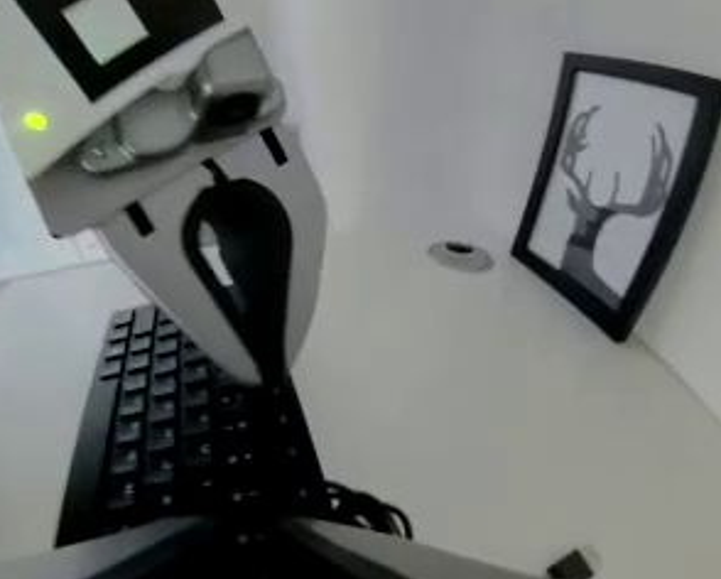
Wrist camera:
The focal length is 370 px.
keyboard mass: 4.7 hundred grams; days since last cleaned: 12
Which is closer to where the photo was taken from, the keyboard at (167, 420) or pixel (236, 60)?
Pixel (236, 60).

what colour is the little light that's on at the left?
yellow-green

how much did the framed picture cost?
i can't tell the price of the framed picture from a photo.

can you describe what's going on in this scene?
a gripper is holding a dark, rounded object above a white desk, with a black keyboard underneath it. a framed picture of an antlered deer leans against the wall on the right, and there's some dark cable near the keyboard.

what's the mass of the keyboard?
4.7 hundred grams

